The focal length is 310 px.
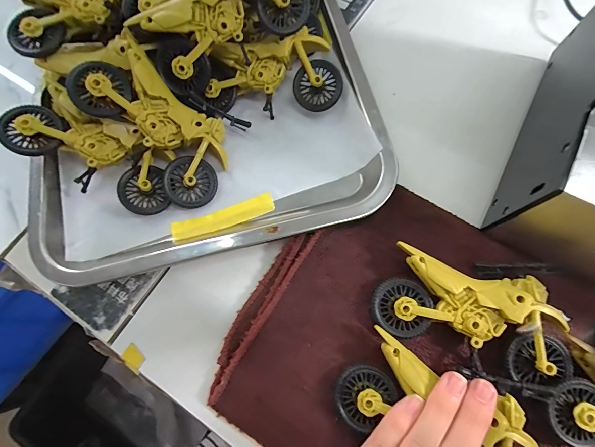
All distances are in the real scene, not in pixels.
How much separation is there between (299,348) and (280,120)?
0.581 ft

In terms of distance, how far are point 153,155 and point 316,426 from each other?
0.730ft

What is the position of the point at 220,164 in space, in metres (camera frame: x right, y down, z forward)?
(-0.060, -0.046, 0.238)

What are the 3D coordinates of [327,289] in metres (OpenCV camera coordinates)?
(0.020, 0.046, 0.213)

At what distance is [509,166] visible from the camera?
0.234m

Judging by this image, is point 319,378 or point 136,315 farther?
point 136,315

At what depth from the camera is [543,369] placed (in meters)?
0.180

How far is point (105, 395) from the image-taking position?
2.869 feet

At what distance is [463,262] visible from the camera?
0.214 metres

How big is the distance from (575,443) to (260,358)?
0.189m

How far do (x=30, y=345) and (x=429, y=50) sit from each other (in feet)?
2.820

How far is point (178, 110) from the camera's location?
0.220m

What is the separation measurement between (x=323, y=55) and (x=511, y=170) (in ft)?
0.584

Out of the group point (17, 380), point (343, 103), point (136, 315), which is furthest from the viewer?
point (17, 380)

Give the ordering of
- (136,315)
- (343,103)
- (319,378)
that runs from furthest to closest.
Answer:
(343,103), (136,315), (319,378)

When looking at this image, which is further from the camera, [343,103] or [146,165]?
[343,103]

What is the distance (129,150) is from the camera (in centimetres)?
22.5

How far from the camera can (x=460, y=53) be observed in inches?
11.22

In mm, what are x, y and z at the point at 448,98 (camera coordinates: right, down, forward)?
(132, -109, 270)

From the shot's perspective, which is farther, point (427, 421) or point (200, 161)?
point (200, 161)

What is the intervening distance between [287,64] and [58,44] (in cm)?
17.5

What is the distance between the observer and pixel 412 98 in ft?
0.882

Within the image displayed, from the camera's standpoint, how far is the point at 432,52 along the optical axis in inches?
11.27
